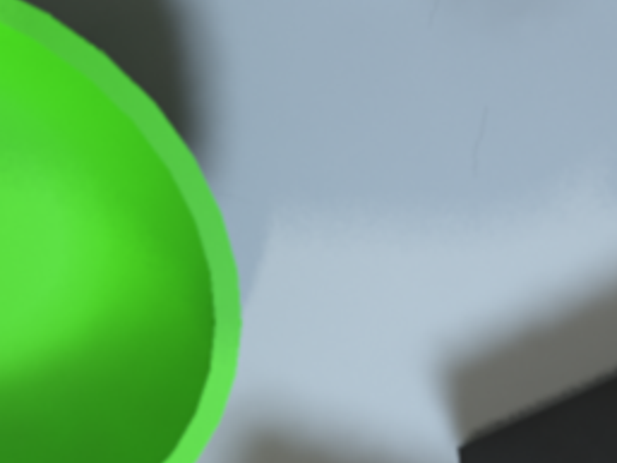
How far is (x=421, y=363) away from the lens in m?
0.154

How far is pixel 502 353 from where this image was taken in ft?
0.504

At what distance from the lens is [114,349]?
0.146 meters

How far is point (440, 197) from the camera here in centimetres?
14.3

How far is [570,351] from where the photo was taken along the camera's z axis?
153 millimetres
